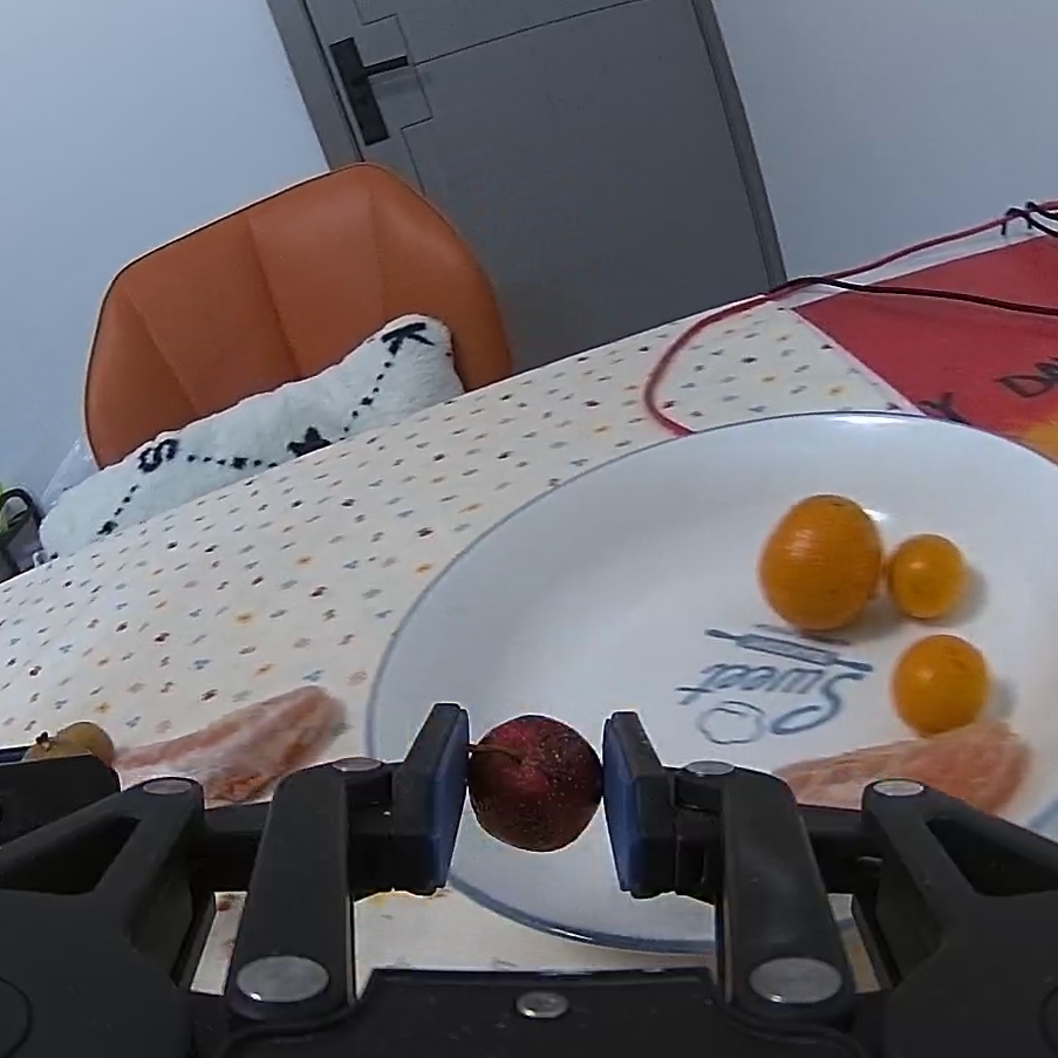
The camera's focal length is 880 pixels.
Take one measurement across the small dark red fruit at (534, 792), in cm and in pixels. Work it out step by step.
Physical span ≈ 2.0 cm
Edge pixels: (534, 715), (534, 850)
Span in pixels = 850 - 715 = 135 px
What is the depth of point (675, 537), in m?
0.296
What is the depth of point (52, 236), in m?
1.657
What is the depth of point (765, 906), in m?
0.068
